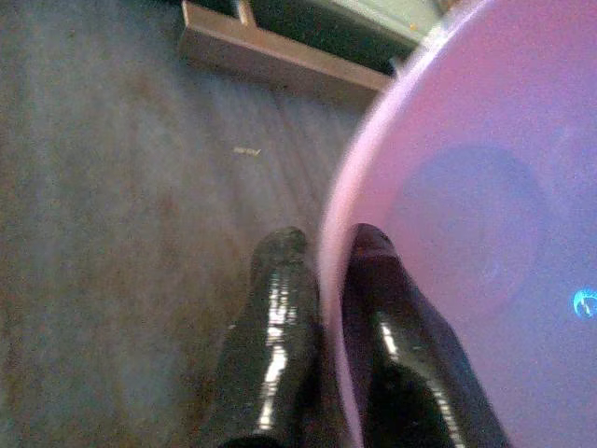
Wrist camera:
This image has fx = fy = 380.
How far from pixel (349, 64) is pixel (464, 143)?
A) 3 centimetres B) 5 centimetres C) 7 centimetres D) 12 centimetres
C

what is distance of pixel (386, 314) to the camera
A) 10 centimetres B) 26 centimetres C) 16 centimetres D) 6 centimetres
D

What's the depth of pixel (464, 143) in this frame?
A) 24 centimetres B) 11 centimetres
B

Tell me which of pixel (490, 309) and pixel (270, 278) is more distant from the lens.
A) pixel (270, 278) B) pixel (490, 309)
B

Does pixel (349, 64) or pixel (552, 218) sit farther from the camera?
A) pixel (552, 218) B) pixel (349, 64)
B

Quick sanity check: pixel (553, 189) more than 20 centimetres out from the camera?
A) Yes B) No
B

